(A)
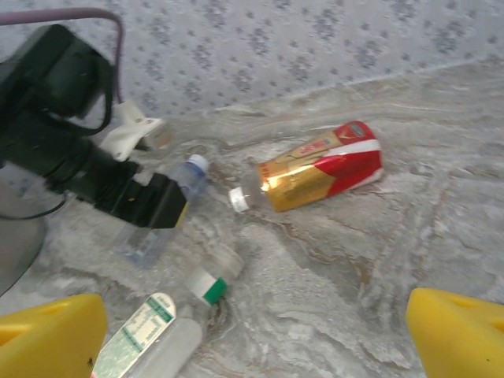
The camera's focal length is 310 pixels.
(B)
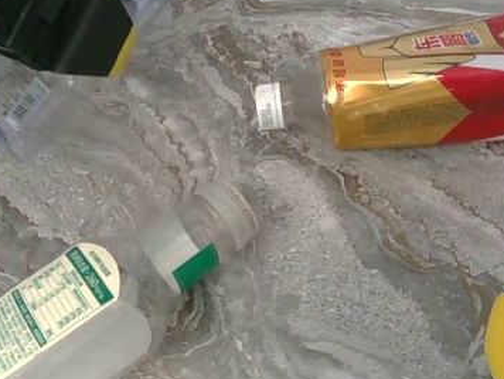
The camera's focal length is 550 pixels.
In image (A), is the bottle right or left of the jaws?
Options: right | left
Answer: left
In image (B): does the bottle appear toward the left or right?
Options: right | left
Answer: right
